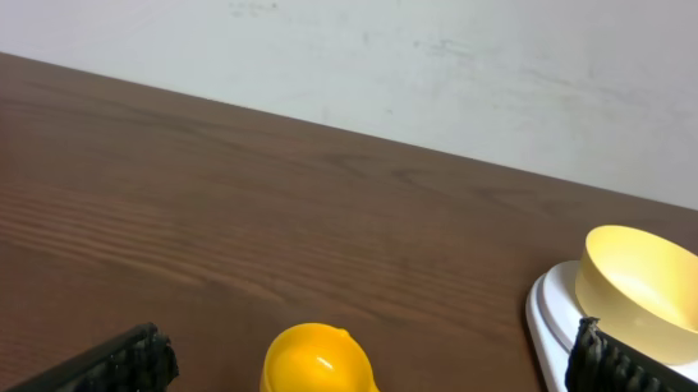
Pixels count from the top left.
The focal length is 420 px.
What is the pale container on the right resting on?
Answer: It is resting on a white object with a round raised platform.
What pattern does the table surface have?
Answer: Dark brown wood grain
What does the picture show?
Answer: A dark wooden table against a white wall holds a bright yellow cup-like object and a pale yellow bowl on a white base, with black gripper fingers at the lower edges.
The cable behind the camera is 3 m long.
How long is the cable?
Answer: The cable is 3 m long.
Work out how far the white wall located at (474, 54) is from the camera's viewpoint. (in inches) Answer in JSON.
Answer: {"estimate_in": 21.4}
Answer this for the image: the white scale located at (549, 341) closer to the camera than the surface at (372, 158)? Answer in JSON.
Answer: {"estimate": true}
